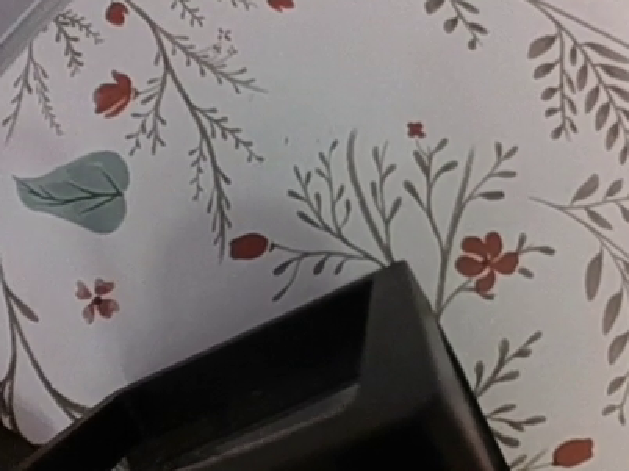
Let me know the depth of the surface at [238, 72]. Measure in centimetres. Number only.
Answer: 12.2
The surface at [238, 72] to the surface at [337, 215], how far? Measure in centimetres. Number only.
Answer: 4.2
How far from the camera would you say the surface at [445, 133] is? Measure in centimetres. Number only.
Answer: 11.5
What depth would a depth sensor at the camera report for the surface at [337, 215]? Measure in centimetres. Number only.
Answer: 11.4
Could you tell me how far apart the surface at [202, 376] and the surface at [445, 133] really are? Measure in centimetres. Number only.
Answer: 7.3
